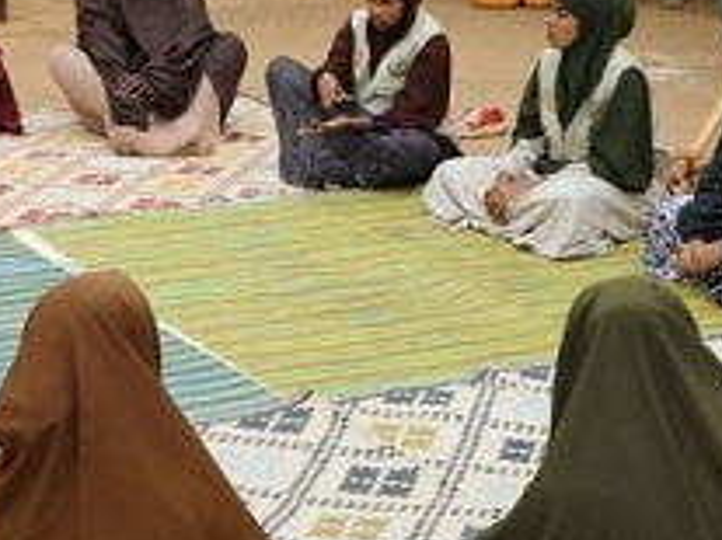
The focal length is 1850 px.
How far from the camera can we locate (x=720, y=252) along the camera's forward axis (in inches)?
204

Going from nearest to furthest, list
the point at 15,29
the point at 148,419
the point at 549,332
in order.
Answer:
the point at 148,419
the point at 549,332
the point at 15,29

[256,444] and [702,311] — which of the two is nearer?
[256,444]

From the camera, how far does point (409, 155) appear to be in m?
6.59

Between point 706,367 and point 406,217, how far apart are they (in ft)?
12.2

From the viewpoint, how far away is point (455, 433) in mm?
4206

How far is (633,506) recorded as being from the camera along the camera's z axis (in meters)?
2.47

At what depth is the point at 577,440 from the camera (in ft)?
8.27

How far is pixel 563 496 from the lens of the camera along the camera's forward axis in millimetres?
2512

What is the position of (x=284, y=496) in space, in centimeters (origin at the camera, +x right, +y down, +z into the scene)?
(-16, 47, 387)

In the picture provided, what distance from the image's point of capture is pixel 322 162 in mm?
6672

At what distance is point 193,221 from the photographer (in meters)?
6.24

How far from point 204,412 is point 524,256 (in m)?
1.67

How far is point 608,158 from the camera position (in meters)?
5.81

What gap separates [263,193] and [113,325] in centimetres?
435

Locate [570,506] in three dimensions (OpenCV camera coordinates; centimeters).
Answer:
(28, 32, 250)

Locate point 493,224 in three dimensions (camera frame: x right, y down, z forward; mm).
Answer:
(427, -146, 5967)

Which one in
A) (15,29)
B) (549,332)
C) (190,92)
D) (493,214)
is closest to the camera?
(549,332)

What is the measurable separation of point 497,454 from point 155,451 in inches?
72.2

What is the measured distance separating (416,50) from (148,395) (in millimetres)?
4361

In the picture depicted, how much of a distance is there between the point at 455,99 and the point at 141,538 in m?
6.30

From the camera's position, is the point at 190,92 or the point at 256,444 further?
the point at 190,92

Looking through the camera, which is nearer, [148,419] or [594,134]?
[148,419]
